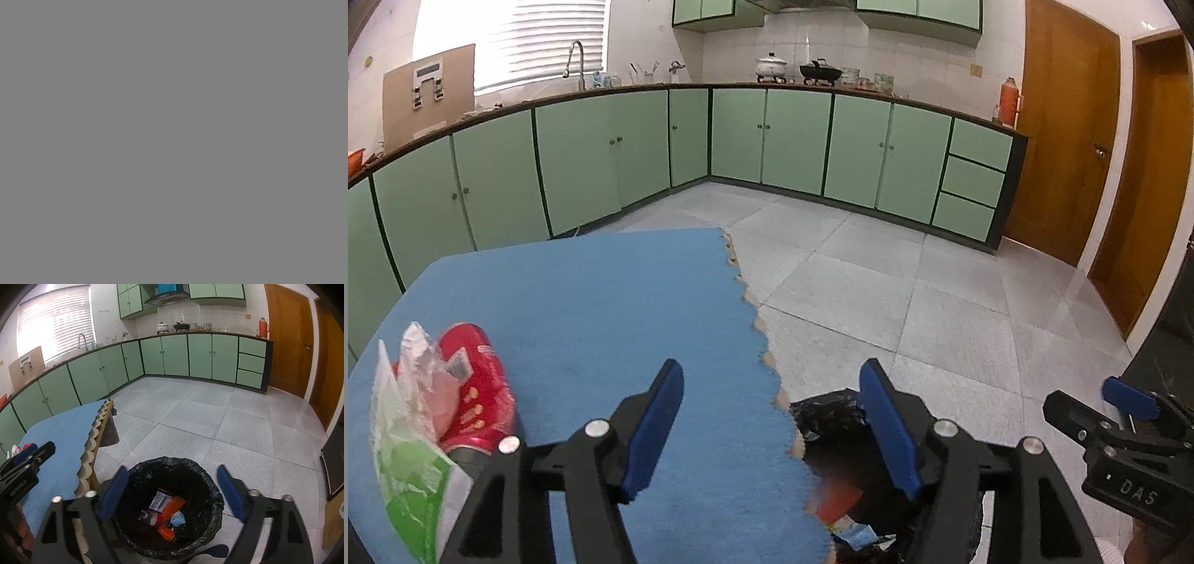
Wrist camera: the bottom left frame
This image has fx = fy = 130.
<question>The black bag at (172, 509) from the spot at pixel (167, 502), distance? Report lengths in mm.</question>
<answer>41 mm</answer>
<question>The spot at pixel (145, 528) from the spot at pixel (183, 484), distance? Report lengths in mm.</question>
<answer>242 mm</answer>
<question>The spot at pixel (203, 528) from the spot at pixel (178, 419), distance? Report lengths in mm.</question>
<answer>974 mm</answer>
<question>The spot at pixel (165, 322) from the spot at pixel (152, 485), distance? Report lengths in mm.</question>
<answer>2834 mm</answer>
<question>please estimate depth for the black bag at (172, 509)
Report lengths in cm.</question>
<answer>50.3 cm</answer>
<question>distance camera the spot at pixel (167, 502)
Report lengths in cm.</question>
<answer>52.1 cm</answer>
